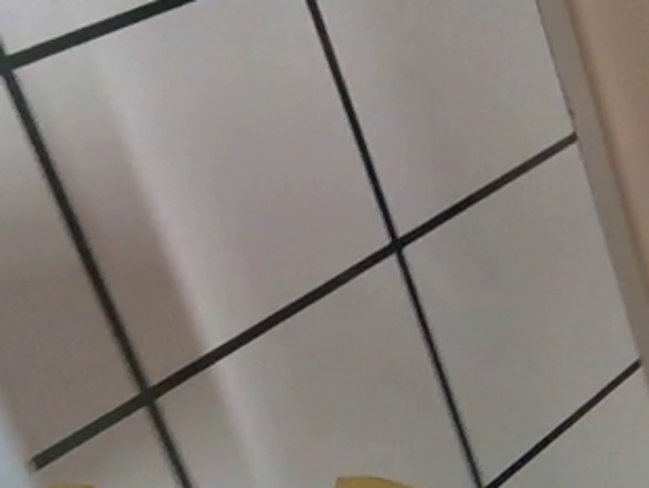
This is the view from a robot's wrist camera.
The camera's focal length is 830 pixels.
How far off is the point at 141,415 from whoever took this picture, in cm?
Its depth is about 23.1 cm.

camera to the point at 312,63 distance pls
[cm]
The point at 312,63 sits about 26.2 cm away.

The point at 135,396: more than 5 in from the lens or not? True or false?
true

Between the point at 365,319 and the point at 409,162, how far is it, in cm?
About 5.5 cm.

